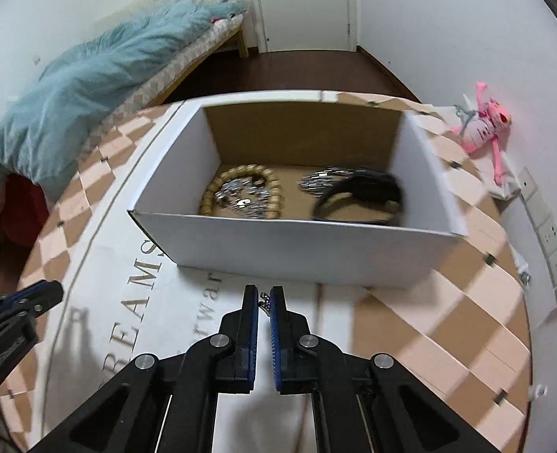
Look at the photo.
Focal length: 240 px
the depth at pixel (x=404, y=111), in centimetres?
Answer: approx. 16.0 centimetres
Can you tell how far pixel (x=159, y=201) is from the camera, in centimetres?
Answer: approx. 14.3 centimetres
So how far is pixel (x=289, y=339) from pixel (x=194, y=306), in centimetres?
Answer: approx. 10.3 centimetres
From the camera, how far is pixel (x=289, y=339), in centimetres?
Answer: approx. 7.8 centimetres
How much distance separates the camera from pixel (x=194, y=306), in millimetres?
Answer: approx. 157 millimetres
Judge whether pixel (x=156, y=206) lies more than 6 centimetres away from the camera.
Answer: yes
